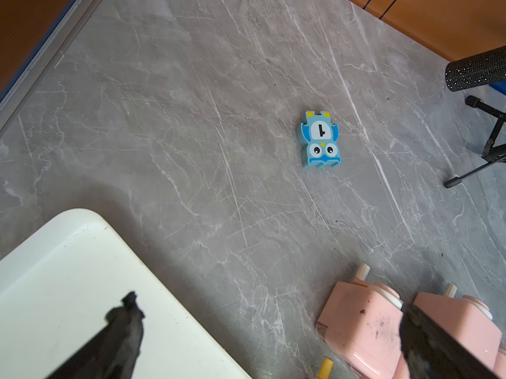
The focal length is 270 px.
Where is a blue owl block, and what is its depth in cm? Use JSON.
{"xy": [317, 132], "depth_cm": 34.9}
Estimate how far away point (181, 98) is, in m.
0.33
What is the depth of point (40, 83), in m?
0.29
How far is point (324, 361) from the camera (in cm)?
28.1
